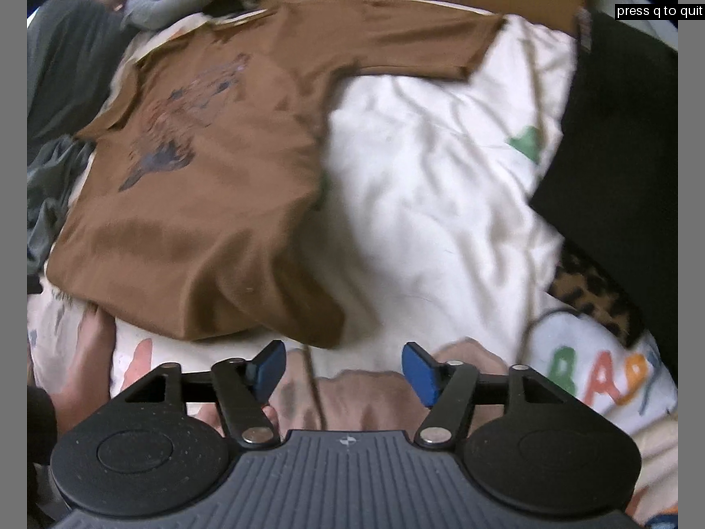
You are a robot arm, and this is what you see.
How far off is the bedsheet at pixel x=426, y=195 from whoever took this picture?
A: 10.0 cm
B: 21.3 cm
B
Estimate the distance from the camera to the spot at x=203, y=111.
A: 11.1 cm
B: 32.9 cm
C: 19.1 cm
B
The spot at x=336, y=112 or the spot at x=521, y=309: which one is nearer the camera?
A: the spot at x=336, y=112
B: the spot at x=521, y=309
B
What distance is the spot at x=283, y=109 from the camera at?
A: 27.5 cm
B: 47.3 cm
A
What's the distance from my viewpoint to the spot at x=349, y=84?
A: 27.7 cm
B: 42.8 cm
A
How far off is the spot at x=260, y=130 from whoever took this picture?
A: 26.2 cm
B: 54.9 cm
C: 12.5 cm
A
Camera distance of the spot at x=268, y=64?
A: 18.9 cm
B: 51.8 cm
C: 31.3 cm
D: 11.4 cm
C
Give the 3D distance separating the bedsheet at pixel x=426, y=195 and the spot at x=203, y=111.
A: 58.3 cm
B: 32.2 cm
B
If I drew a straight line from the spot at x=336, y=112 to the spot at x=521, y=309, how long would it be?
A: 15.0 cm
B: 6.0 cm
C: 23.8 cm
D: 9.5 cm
C
